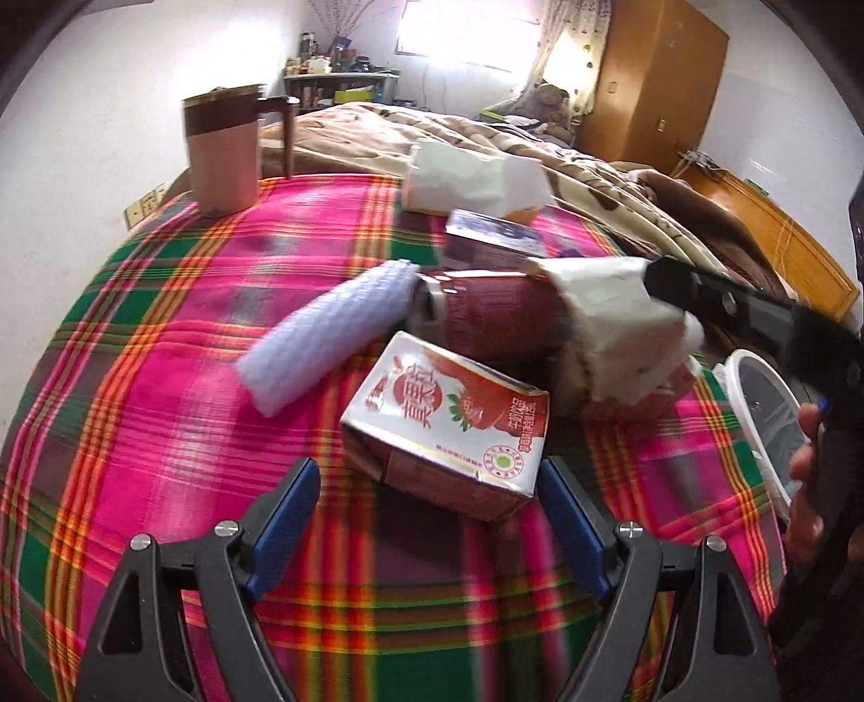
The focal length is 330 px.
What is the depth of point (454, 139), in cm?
79.4
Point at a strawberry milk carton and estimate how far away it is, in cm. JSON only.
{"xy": [449, 432], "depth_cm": 11.5}
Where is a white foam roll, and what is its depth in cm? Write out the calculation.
Pixel: (330, 334)
Endpoints: (311, 301), (350, 356)
Span in the image = √((350 - 311)² + (356 - 301)²) = 67 px
Real span ≈ 3.2 cm
Depth = focal length × real span / span in the image = 330 × 3.2 / 67 = 15.8 cm
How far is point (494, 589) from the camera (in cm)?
11.1
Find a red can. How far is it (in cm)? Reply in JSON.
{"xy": [486, 318], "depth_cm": 14.6}
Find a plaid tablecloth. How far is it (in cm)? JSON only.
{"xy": [162, 377], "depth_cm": 14.0}
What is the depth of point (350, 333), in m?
0.15
